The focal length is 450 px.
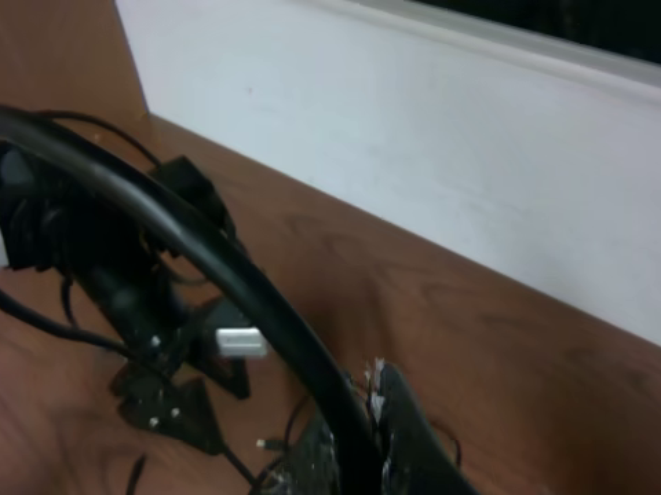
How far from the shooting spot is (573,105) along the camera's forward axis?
0.54 m

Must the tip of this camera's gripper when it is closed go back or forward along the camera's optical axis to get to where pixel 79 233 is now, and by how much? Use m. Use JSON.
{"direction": "forward", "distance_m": 0.209}

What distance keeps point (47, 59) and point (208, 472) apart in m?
0.83

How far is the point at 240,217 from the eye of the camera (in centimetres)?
87.1

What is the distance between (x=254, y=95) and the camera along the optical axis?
2.851 ft

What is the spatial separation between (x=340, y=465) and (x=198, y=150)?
1.02 metres

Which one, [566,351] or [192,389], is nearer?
[192,389]

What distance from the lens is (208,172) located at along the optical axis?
963 millimetres

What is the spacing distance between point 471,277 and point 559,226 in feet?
0.58

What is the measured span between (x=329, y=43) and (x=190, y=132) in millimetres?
490

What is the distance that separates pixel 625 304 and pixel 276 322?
0.76 metres

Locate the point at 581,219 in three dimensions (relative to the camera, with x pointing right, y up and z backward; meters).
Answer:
(0.365, 0.041, -0.625)

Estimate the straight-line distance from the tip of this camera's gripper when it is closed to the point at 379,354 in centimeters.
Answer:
59.3

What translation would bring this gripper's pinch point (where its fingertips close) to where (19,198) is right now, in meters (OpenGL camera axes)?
(-0.190, 0.064, -0.180)

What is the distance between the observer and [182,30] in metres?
0.88

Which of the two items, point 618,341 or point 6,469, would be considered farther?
point 618,341

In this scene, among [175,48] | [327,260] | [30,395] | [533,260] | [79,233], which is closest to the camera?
[79,233]

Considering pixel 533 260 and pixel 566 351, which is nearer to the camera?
pixel 566 351

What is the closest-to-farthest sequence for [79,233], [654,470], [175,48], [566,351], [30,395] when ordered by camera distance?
[79,233] < [654,470] < [30,395] < [566,351] < [175,48]

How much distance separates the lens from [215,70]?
0.89 metres

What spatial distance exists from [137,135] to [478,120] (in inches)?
31.17

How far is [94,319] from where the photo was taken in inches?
27.71

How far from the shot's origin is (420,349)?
0.68m

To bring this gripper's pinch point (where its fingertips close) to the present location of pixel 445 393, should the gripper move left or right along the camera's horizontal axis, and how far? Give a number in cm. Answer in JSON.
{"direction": "right", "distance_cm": 15.9}

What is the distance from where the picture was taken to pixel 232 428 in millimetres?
596

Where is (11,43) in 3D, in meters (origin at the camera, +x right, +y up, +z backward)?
(-0.575, 0.370, -0.832)

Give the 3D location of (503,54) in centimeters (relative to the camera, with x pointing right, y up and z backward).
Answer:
(22.1, 24.7, -55.3)
